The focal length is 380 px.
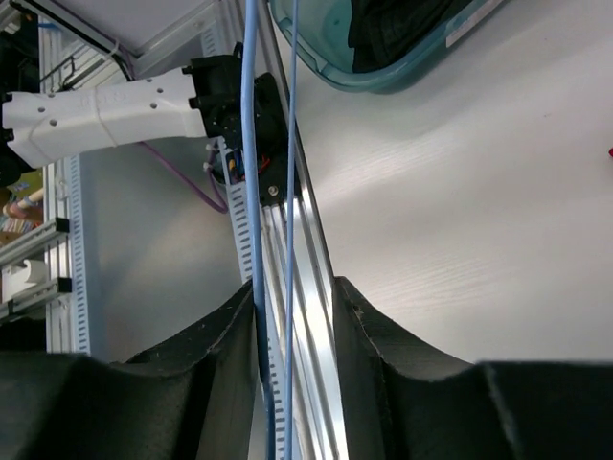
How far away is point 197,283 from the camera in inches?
22.26

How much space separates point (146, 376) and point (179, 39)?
0.753 metres

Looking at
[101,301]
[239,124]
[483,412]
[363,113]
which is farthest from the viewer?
[101,301]

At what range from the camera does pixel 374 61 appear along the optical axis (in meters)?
0.443

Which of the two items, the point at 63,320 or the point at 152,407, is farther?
the point at 63,320

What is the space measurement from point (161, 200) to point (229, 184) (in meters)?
0.148

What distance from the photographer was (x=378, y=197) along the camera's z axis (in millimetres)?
455

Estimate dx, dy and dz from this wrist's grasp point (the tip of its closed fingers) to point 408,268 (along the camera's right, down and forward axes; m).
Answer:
(0.120, 0.020, 0.277)

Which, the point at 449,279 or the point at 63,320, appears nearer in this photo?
the point at 449,279

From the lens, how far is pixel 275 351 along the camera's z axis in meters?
0.484

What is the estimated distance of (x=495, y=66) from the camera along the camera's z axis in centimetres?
41.7

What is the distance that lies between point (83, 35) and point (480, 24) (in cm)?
62.6

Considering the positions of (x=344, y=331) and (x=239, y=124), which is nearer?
(x=344, y=331)

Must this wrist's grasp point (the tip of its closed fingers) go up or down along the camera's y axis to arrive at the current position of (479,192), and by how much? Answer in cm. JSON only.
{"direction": "up", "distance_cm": 6.5}

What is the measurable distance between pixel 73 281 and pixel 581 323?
771 millimetres

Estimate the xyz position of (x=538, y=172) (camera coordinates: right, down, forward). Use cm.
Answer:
(23.8, -6.2, 38.1)

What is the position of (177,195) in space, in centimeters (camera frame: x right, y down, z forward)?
(-21.1, -6.3, 61.4)

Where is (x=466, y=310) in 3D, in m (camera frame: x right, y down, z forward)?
(0.168, 0.081, 0.392)

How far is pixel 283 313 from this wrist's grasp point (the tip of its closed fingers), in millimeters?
349

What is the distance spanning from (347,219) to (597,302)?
26.5cm

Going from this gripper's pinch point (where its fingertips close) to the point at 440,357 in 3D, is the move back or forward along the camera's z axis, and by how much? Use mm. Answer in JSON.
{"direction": "back", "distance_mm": 72}

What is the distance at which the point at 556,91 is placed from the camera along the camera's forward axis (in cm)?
38.5

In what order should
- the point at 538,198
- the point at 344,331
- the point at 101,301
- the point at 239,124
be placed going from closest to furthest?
the point at 344,331 < the point at 538,198 < the point at 239,124 < the point at 101,301

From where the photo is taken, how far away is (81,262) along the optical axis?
0.689 metres

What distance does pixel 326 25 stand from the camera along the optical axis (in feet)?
1.739

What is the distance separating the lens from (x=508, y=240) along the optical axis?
385 millimetres

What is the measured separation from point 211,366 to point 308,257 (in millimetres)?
416
